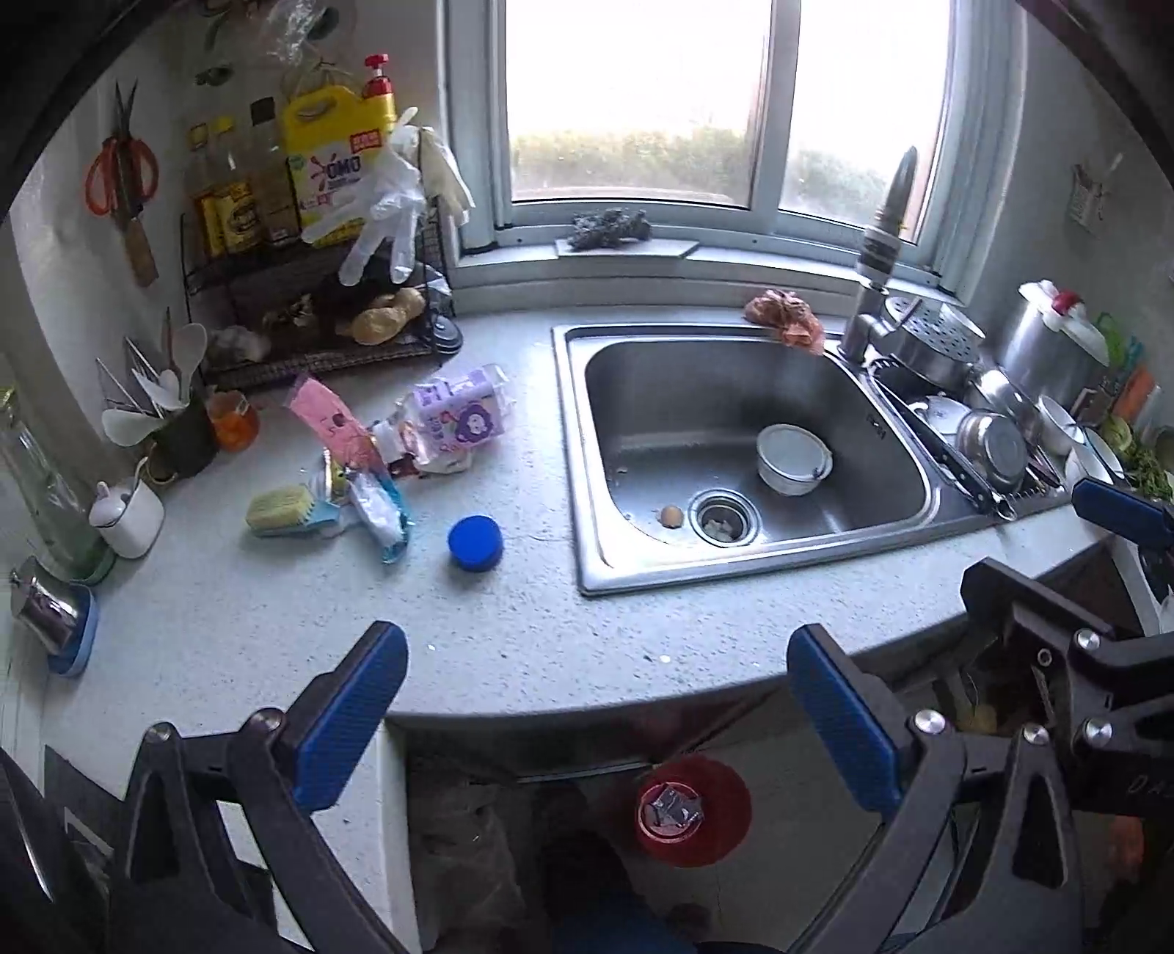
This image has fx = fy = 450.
Is the breadth of the blue cap smaller than 10 cm? Yes or no? yes
Is it the white bowl or the purple juice bottle that's closer to the camera? Closer: the purple juice bottle
Compare the yellow scrub brush with the steel sink: which one is closer to the camera? Should be the yellow scrub brush.
Of the pink bag and the red bucket, which is a longer way from the camera? The red bucket, I'd say.
Guess how far the blue-edged foil wrapper is from the lens. Answer in centimeters. Roughly is fine. 34 cm or so.
Let me know the depth of the blue cap. Answer in centimeters. Roughly is fine. It's roughly 33 cm from the lens.
